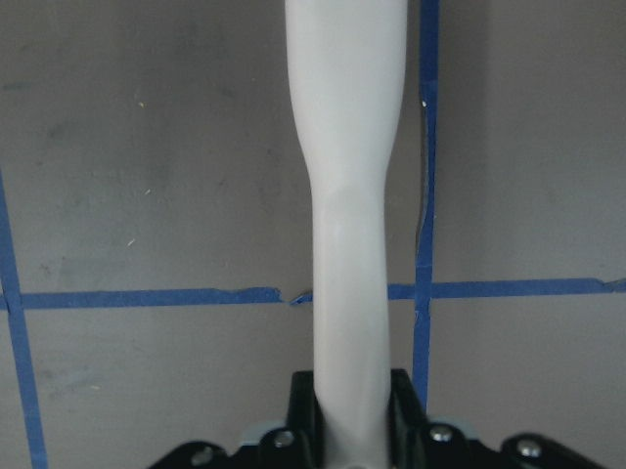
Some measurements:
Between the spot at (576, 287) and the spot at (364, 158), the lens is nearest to the spot at (364, 158).
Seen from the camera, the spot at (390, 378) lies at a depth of 14.5 cm.
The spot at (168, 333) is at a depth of 26.7 cm.
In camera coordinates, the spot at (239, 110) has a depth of 24.2 cm.
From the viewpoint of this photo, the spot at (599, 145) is 25.0 cm away.
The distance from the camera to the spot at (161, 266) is 25.8 cm.
